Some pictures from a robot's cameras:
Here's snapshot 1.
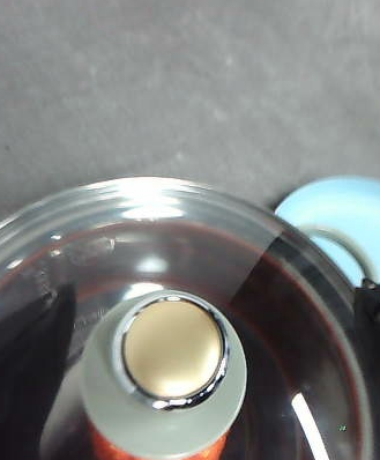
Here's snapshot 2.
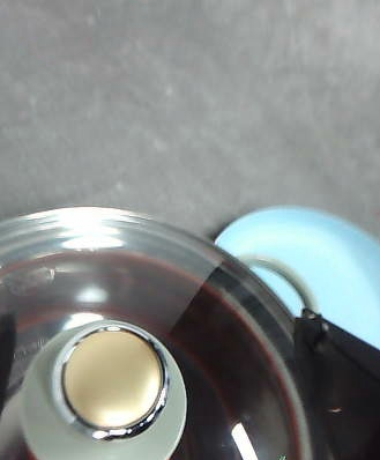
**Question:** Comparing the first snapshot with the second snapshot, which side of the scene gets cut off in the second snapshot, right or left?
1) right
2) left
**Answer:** 2

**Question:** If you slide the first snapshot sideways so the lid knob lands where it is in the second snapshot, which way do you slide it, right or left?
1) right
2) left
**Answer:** 2

